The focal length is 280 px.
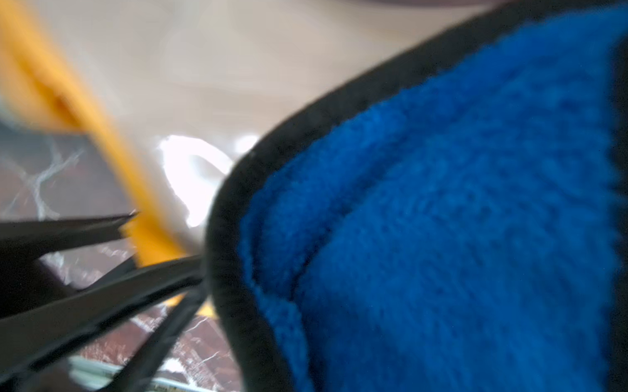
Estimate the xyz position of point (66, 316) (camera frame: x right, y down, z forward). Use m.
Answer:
(-0.076, 0.035, 0.086)

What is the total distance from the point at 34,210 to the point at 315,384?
312 millimetres

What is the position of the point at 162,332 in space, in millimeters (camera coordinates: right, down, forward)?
(-62, 52, 114)

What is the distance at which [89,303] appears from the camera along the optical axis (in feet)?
0.297

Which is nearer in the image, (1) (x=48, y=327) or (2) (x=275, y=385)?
(2) (x=275, y=385)

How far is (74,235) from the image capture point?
121 mm

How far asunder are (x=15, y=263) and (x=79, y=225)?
2.6cm

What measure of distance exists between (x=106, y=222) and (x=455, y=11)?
0.557 feet

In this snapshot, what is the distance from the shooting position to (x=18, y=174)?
24.0 centimetres

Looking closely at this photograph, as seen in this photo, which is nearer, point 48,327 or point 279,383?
point 279,383

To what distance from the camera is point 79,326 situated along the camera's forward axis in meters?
0.085

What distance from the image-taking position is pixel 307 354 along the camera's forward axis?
76mm

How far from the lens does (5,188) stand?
0.832 feet

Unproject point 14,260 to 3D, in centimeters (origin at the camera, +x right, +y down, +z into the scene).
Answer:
(-12.3, 2.5, 11.5)

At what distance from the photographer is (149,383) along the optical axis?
11.1 cm

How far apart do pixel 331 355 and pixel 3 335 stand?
0.297 ft

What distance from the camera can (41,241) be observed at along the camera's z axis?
0.383ft

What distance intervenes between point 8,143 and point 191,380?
0.249m

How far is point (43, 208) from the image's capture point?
24.6 centimetres
